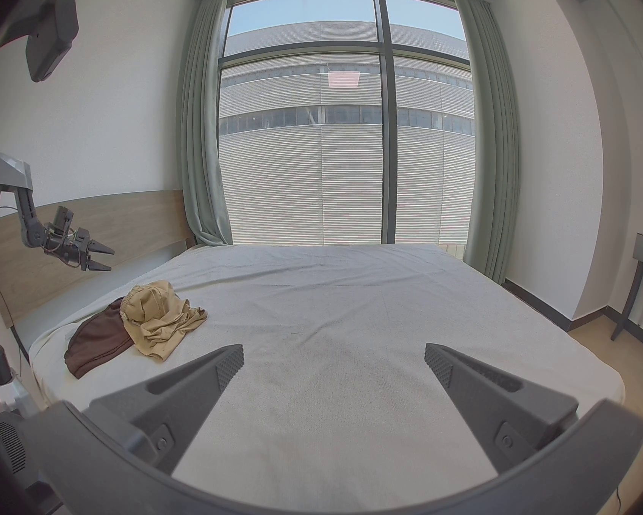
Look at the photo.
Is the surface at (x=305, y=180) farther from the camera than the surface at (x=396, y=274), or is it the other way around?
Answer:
The surface at (x=305, y=180)
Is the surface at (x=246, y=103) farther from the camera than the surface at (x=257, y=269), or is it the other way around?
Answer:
The surface at (x=246, y=103)
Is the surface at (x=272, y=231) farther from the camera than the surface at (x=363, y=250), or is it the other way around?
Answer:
The surface at (x=272, y=231)
